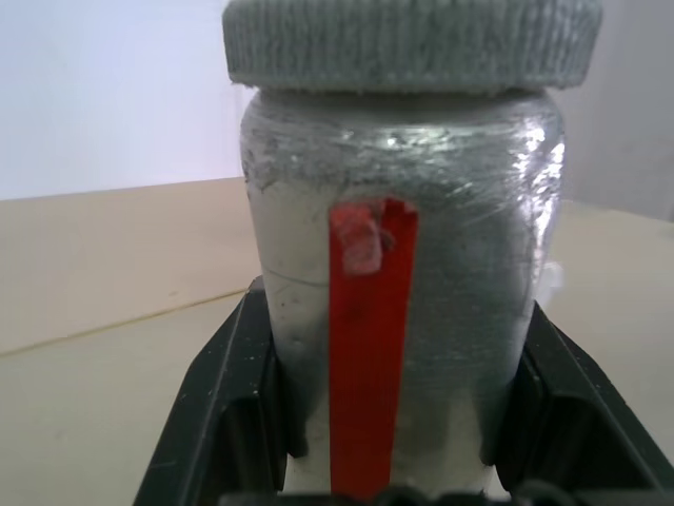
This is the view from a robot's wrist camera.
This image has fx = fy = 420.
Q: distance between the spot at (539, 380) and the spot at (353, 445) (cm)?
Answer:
Approximately 3.0 cm
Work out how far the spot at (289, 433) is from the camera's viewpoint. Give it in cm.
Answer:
Approximately 7.1 cm
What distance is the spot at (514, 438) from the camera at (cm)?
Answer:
Approximately 6.6 cm
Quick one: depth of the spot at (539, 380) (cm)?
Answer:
Approximately 6.1 cm
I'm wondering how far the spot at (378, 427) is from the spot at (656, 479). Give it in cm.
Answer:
Approximately 3.7 cm
